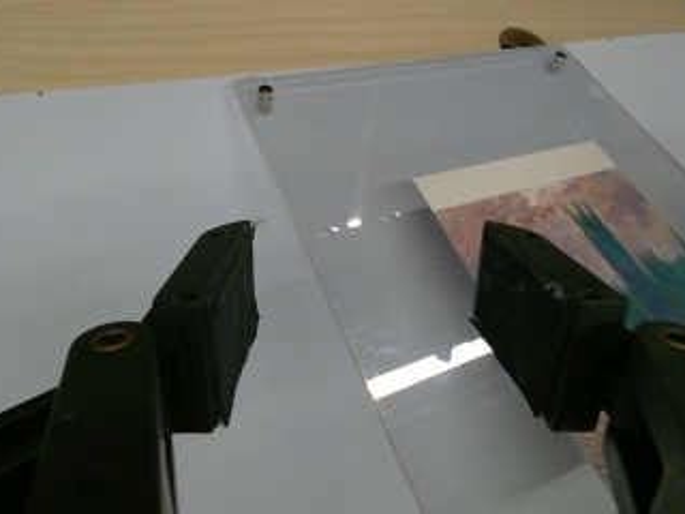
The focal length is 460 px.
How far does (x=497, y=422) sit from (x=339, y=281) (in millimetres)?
101

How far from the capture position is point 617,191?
0.26 m

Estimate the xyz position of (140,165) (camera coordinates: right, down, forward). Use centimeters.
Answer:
(-9.9, -4.4, 22.4)

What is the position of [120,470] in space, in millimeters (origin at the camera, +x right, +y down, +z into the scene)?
(-24, 23, 49)

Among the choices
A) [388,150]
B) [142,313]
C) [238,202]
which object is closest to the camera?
[142,313]

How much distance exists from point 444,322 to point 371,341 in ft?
0.14

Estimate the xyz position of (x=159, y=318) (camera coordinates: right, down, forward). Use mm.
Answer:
(-28, 9, 71)

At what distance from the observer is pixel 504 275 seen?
0.09 meters

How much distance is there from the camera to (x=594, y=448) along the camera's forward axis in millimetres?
230

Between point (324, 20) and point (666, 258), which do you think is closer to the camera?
point (666, 258)

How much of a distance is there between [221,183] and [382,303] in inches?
3.95

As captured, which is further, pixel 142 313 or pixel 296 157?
pixel 296 157

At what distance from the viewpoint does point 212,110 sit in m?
0.25

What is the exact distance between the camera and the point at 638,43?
1.291 feet

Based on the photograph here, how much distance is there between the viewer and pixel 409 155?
0.27 meters

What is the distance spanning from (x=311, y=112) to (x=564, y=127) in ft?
0.59

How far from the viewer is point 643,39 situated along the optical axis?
15.67 inches

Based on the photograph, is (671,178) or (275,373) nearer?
(275,373)

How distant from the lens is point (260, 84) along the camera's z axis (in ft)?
0.87

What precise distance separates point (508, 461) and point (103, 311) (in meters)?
0.19

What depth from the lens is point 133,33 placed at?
10.95 inches

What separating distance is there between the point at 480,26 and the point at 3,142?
1.112ft

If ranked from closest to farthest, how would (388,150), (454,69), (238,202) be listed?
(238,202) < (388,150) < (454,69)
